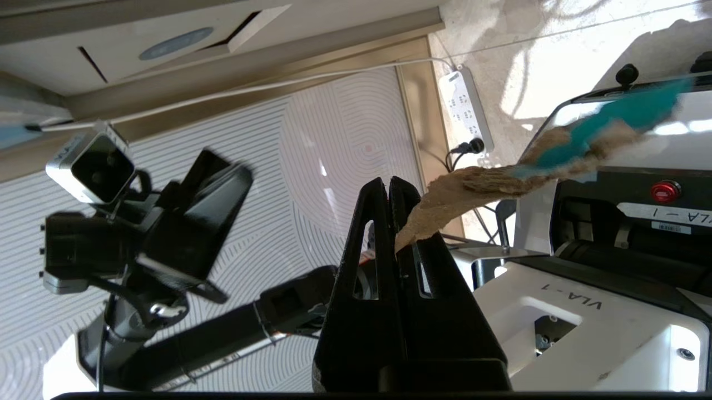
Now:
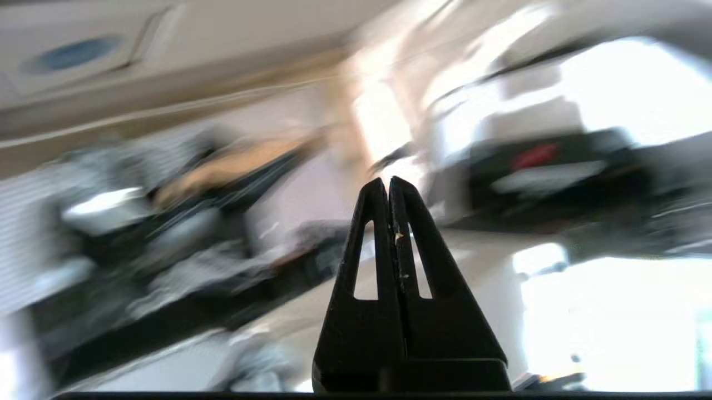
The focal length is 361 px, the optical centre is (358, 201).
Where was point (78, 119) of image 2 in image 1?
[164, 97]
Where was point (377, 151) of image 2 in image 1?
[453, 139]
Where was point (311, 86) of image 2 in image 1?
[390, 64]
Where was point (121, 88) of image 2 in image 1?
[206, 67]
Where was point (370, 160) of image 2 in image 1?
[443, 146]
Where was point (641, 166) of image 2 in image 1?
out of view
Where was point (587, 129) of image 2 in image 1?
out of view
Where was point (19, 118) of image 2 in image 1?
[113, 96]
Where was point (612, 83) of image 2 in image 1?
out of view
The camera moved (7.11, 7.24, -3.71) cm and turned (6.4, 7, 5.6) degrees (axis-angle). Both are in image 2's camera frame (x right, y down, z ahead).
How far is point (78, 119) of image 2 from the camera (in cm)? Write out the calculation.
In image 1: (164, 97)
Lens distortion: small
With the camera's turn undone = (164, 97) rotated by (-6.4, -7, -5.6) degrees = (100, 156)
Parallax in y = 156 - 119 = 37 px
Pixels from centre = 156 - 201 = -45 px
Depth = (focal length * move down - pixels from centre * move ahead) / parallax = (361 * 7.24 - (-45) * (-3.71)) / 37 = (2613.64 - 166.95) / 37 = 2446.69 / 37 = 66.1 cm
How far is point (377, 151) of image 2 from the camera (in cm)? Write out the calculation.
In image 1: (453, 139)
Lens distortion: small
With the camera's turn undone = (453, 139) rotated by (-6.4, -7, -5.6) degrees = (402, 174)
Parallax in x = 402 - 377 = 25 px
Pixels from centre = 402 - 358 = 44 px
Depth = (focal length * move right - pixels from centre * move ahead) / parallax = (361 * 7.11 - 44 * (-3.71)) / 25 = (2566.71 - (-163.24)) / 25 = 2729.95 / 25 = 109.2 cm
